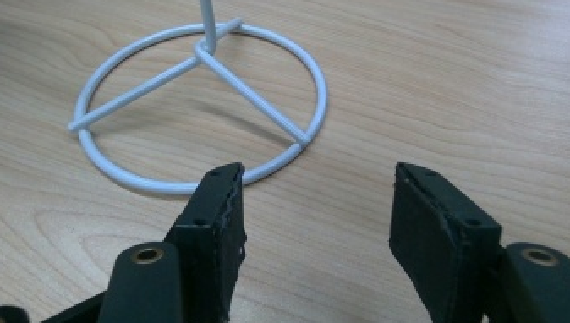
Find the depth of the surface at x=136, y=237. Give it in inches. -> ~6 inches
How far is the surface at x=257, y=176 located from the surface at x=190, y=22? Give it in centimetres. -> ~15 centimetres
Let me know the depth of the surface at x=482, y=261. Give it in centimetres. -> ~7 centimetres
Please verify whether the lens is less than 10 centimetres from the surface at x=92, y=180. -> no
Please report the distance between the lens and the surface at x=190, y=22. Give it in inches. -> ~10 inches
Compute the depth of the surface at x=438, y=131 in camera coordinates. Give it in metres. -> ~0.19 metres
